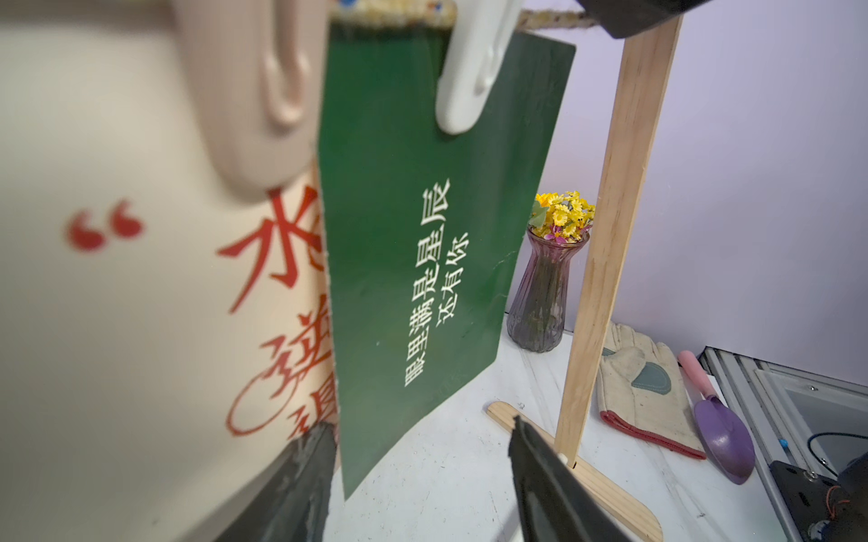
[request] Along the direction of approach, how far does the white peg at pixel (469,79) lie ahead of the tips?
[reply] 2.0 cm
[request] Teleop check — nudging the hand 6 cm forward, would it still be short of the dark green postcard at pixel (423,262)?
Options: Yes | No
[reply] No
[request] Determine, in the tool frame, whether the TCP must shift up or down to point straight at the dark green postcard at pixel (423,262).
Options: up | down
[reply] up
